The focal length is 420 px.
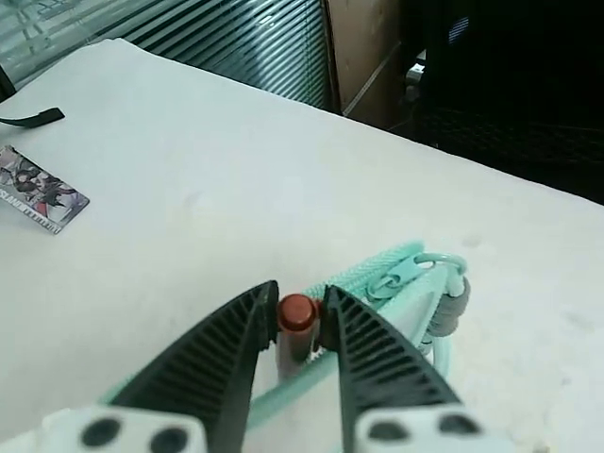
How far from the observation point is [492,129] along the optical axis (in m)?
0.726

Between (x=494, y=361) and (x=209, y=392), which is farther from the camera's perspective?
(x=494, y=361)

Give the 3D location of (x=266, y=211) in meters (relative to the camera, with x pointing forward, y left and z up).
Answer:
(0.460, 0.048, 0.016)

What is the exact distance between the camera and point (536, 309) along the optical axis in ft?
1.225

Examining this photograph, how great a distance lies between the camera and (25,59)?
63.3 cm

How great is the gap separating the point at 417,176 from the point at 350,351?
410 mm

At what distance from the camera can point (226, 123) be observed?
560mm

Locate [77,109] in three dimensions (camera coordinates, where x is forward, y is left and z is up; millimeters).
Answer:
(583, 318, 161)

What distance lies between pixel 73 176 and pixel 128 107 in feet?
0.456

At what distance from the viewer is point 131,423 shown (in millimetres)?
72

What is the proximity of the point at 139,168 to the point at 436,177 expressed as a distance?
0.347 m

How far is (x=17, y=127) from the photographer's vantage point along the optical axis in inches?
22.05

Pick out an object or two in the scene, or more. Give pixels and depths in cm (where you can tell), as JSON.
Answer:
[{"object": "small printed card", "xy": [38, 195], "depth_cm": 44.1}, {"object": "red-tipped pen", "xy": [297, 312]}]

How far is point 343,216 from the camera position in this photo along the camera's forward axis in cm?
45.3

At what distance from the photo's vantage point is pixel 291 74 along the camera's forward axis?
1.222 meters

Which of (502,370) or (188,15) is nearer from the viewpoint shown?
(502,370)

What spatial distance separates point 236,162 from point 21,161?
0.223m
